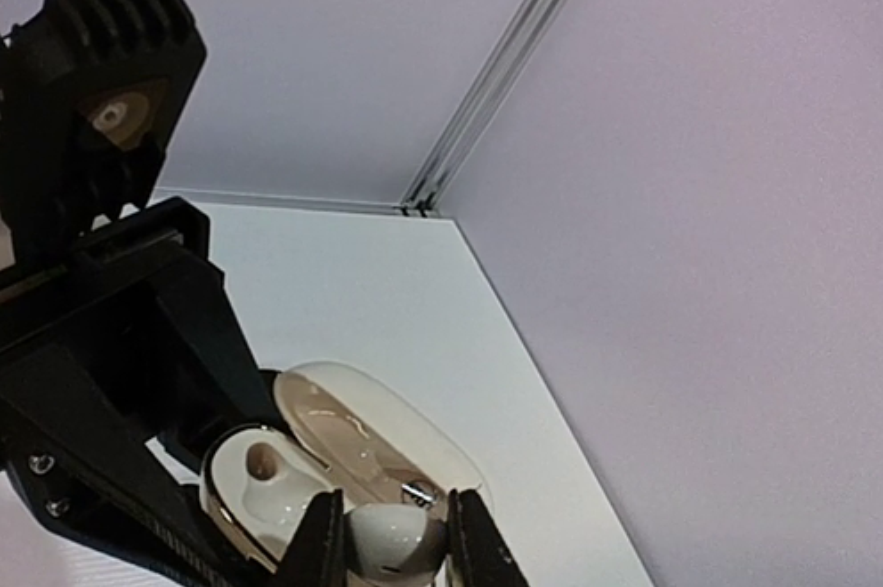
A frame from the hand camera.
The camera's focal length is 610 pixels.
Query: how much further forward from the jaw tips to the white gold-rimmed charging case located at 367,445
Result: 1.8 centimetres
Query: Please report the distance between the fingertips and the white earbud located at 397,545.
Result: 1.3 centimetres
Query: How far sideways must you move the gripper to be aligned with the white gold-rimmed charging case?
Result: 0.5 centimetres to the left
